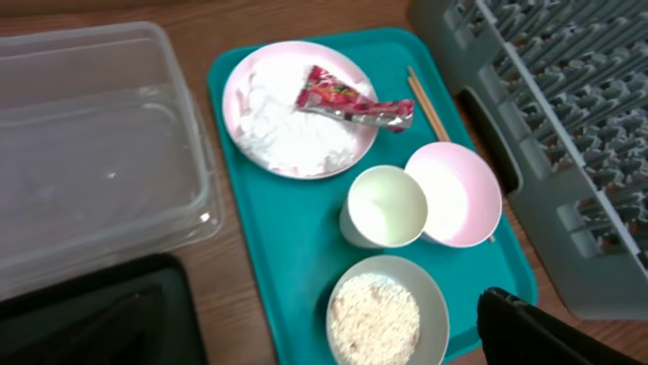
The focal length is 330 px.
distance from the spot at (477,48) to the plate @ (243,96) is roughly 29.6cm
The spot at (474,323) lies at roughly 36.6cm from the camera.
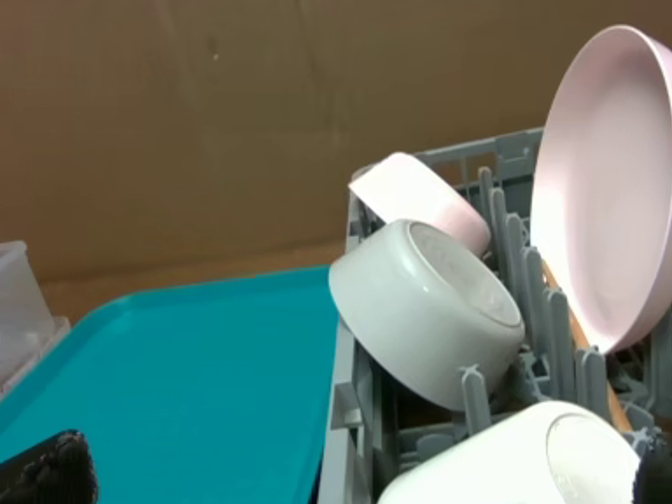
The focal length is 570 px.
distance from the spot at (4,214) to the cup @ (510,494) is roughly 76.0cm
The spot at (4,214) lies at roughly 74.8cm from the camera.
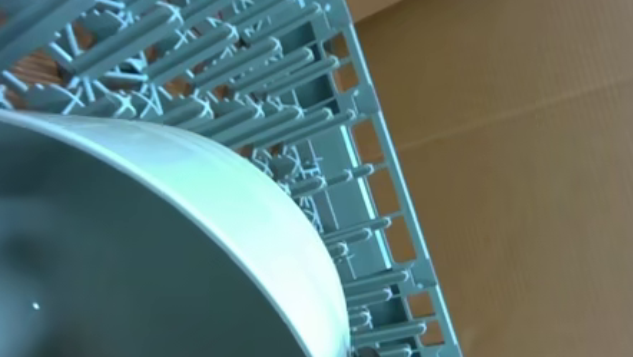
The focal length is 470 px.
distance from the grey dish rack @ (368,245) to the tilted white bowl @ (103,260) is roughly 35.5cm
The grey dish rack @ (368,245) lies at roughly 48.1cm from the camera.
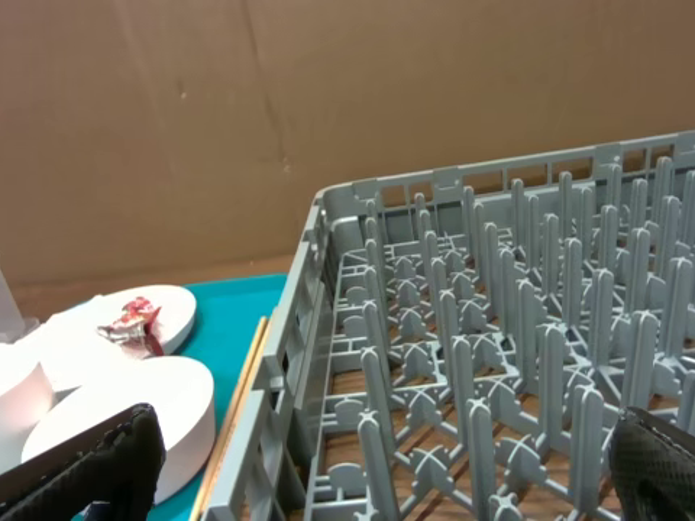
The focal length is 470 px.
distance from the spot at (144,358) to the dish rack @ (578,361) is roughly 38.2cm
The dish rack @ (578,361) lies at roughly 33.3cm from the camera.
